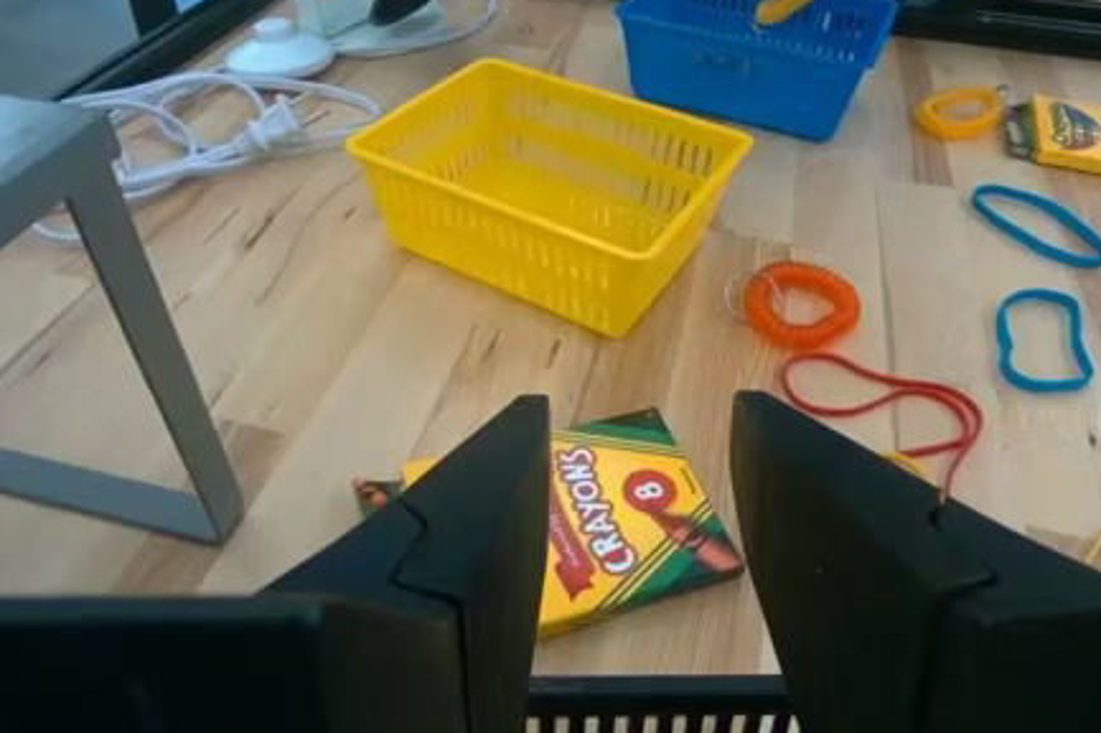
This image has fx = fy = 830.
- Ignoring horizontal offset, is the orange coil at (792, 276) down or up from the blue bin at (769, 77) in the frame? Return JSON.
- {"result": "down"}
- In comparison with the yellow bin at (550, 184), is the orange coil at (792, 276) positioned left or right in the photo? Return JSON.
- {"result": "right"}
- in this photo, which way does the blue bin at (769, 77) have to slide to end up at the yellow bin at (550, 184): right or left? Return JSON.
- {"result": "left"}
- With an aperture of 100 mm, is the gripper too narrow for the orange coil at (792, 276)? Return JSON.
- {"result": false}
